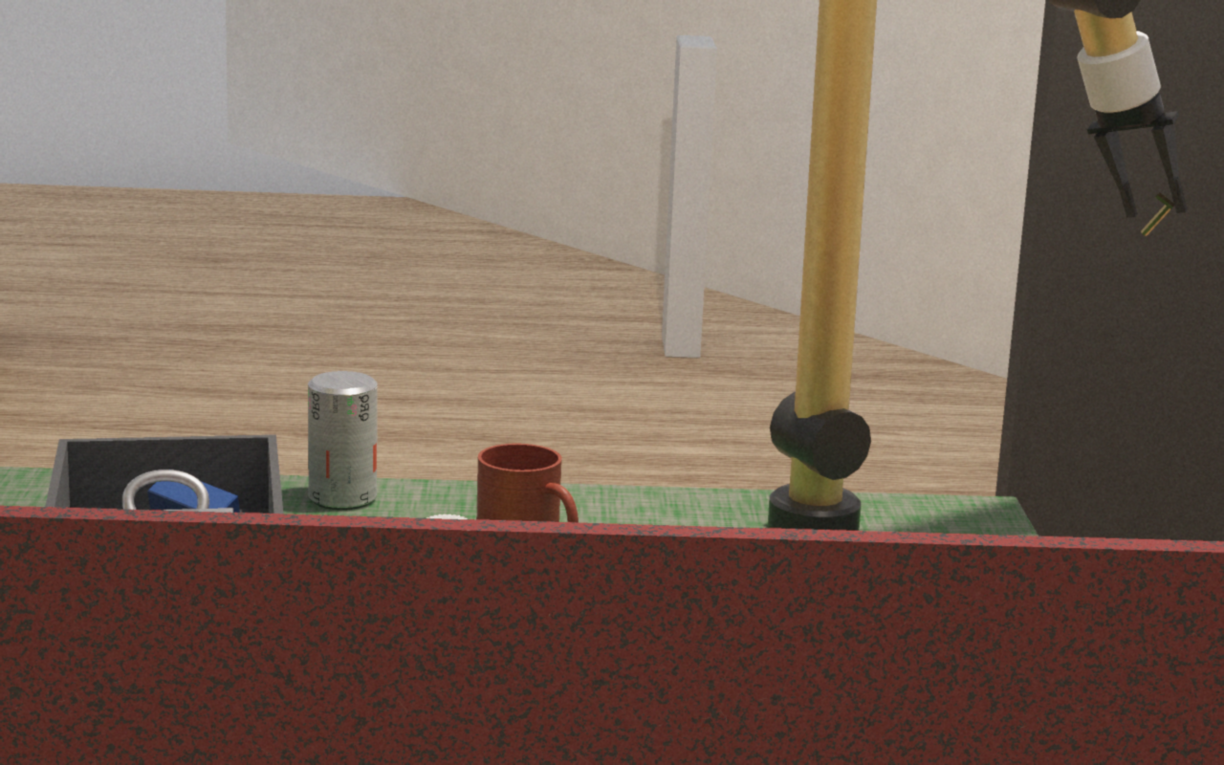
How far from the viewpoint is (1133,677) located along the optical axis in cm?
143.6

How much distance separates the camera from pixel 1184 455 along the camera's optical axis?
3088 millimetres

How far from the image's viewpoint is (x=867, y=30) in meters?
1.846

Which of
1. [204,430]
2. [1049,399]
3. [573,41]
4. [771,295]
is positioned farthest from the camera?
[573,41]

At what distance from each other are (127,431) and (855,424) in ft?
8.518

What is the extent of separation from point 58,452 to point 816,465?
0.697 m

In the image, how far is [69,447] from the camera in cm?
194.7

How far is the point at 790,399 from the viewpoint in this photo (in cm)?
199.0

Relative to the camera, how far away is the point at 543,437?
4.318 meters

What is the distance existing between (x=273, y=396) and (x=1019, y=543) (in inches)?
128.20

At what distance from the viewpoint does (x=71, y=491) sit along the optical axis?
77.16 inches

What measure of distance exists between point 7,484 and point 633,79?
373.6 centimetres

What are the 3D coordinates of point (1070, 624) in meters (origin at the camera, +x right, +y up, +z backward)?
(0.312, -0.165, -1.423)

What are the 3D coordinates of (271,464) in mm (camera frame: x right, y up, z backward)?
(-311, -75, -1908)

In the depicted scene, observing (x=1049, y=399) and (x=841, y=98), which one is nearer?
(x=841, y=98)

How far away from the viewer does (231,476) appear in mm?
1984

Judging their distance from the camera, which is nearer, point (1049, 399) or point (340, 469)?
point (340, 469)

